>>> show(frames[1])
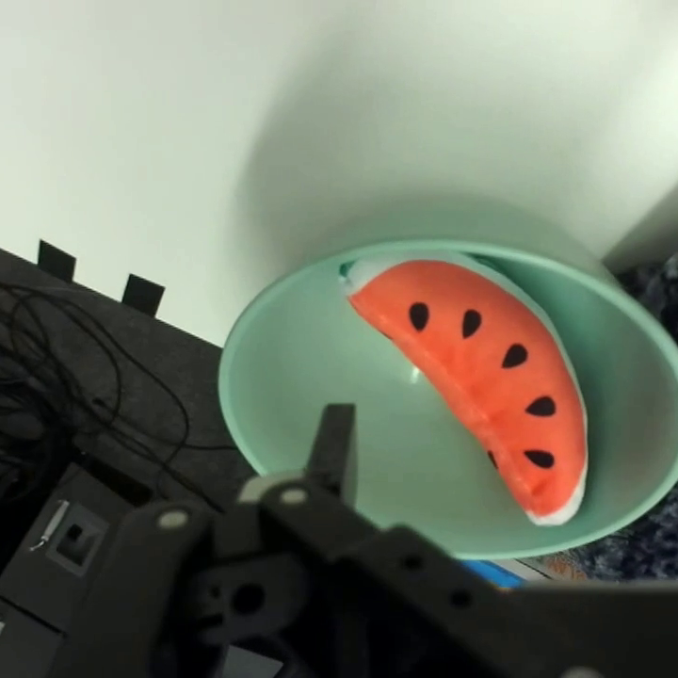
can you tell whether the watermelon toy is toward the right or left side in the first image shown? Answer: Right
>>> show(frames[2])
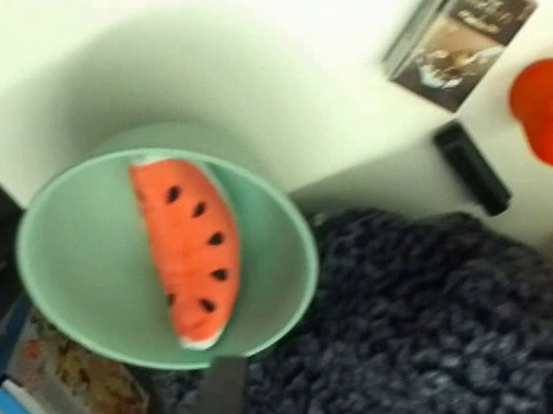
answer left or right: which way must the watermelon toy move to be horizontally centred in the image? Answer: Right
